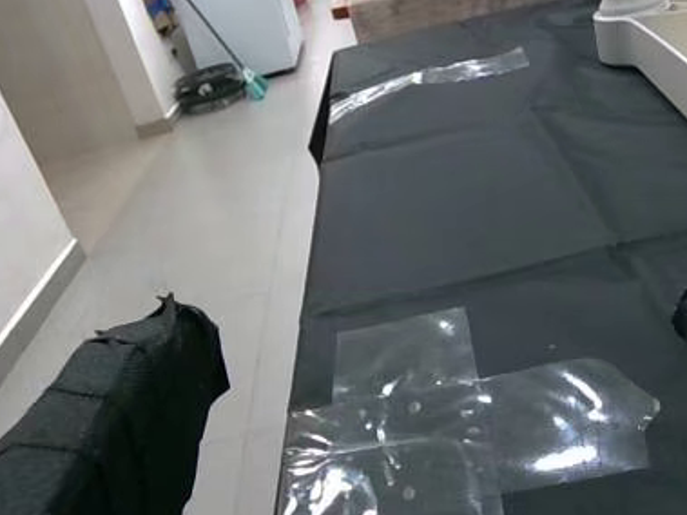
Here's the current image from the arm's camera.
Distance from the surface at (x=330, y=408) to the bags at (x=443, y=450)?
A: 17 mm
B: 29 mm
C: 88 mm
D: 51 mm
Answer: D
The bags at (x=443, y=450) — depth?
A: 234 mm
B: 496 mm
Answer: A
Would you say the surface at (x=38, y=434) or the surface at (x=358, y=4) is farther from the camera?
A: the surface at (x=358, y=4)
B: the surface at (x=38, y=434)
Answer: A
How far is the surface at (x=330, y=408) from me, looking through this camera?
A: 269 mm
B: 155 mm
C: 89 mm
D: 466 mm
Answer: A
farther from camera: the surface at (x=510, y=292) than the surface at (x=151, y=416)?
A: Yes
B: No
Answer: A
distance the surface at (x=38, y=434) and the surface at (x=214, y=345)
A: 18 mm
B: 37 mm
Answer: B
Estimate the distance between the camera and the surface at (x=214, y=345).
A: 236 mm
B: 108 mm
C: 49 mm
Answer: B
